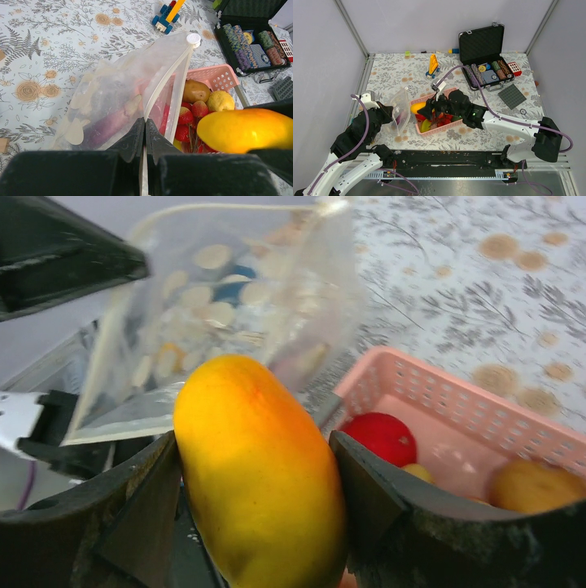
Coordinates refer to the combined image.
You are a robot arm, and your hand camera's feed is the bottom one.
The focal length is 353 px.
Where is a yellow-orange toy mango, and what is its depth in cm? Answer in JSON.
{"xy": [260, 465], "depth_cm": 10.5}
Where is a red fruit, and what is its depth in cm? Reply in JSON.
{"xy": [385, 438], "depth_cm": 29.7}
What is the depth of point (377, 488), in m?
0.090
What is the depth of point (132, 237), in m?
0.195
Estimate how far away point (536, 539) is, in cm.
4.2
